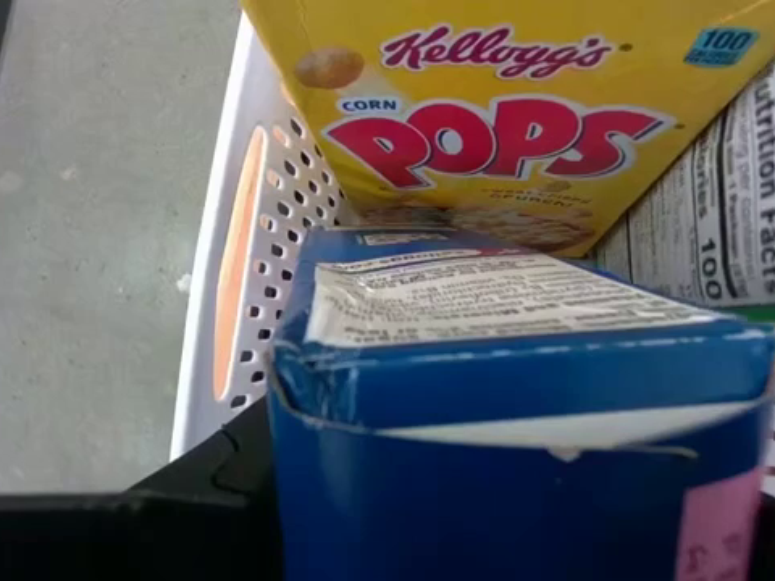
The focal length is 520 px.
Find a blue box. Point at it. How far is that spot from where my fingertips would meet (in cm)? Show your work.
Where the fingertips would meet: pixel (413, 387), depth ≈ 11.0 cm
Blue box: pixel (522, 402), depth ≈ 5.2 cm
Ahead = object depth - fingertip depth = 5.2 - 11.0 = -5.8 cm
Right of the fingertips ≈ 0.6 cm
Down from the fingertips ≈ -0.8 cm
Total distance = sqrt(ahead^2 + right^2 + down^2) = sqrt((-5.8)^2 + 0.6^2 + (-0.8)^2) = 5.9 cm
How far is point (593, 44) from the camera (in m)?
0.10
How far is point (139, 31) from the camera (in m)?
1.12
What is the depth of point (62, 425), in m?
1.09
